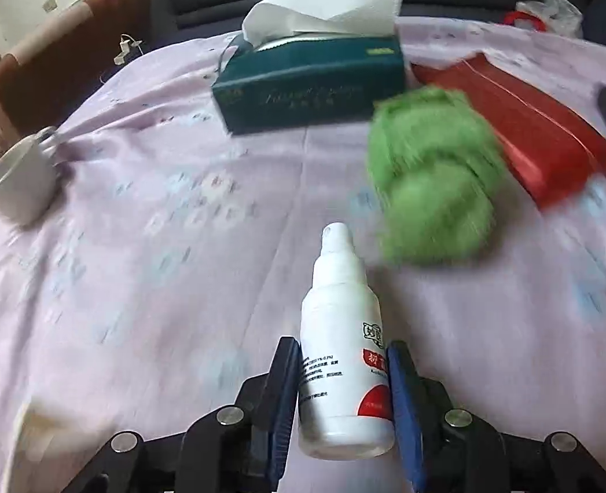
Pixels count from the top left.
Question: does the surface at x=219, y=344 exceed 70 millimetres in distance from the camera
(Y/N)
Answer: Y

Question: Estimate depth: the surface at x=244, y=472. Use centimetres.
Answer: 6.4 centimetres

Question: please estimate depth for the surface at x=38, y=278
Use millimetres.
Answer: 236 millimetres

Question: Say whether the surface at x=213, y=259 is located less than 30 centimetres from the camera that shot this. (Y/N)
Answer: Y

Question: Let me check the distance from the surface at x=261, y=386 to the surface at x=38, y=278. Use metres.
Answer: 0.255 metres

